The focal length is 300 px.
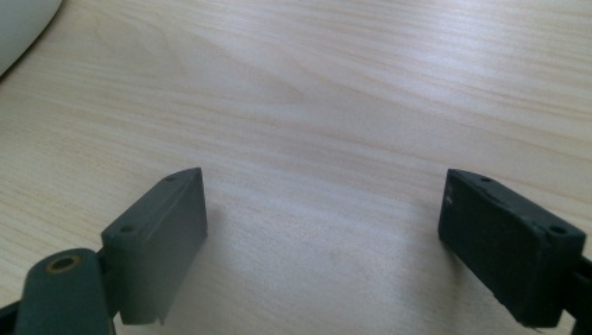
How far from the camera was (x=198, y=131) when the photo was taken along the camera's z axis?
13.0 cm

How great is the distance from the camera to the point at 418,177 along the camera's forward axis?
120 mm

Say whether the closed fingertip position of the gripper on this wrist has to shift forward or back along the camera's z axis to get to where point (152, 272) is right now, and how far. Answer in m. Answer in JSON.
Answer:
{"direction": "back", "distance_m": 0.049}

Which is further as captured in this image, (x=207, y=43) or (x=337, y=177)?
(x=207, y=43)

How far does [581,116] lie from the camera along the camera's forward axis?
13.4 cm

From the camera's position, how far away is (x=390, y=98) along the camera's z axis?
0.139 metres

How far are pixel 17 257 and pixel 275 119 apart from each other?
10.7 centimetres

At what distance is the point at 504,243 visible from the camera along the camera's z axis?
69 millimetres

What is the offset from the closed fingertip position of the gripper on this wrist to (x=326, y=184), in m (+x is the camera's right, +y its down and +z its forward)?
(0.003, 0.000, 0.006)

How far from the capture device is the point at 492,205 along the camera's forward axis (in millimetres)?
72

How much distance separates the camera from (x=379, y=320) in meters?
0.097

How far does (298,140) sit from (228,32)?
0.076 meters

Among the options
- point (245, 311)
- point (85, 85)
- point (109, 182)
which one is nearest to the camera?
point (245, 311)

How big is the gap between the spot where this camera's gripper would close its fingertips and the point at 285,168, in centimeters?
1.7

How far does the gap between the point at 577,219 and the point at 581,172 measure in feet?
0.073

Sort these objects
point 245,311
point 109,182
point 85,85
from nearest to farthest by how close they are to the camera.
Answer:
point 245,311 → point 109,182 → point 85,85

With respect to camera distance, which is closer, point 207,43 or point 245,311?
point 245,311

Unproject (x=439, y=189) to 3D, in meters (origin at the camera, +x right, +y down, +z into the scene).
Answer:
(0.056, 0.009, 0.118)

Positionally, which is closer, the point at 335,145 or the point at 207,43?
the point at 335,145

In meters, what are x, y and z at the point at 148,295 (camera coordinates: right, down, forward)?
(-0.031, 0.027, 0.063)

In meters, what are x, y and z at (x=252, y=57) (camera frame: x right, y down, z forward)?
(-0.022, -0.054, 0.150)

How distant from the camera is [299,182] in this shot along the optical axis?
119 millimetres

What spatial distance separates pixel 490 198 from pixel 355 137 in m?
0.063

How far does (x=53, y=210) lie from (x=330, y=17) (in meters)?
0.155

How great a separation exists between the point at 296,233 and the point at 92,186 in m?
0.082

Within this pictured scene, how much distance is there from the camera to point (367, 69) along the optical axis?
147 millimetres

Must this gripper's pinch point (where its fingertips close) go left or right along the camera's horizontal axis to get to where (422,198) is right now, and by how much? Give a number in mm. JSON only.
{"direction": "right", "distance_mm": 40}
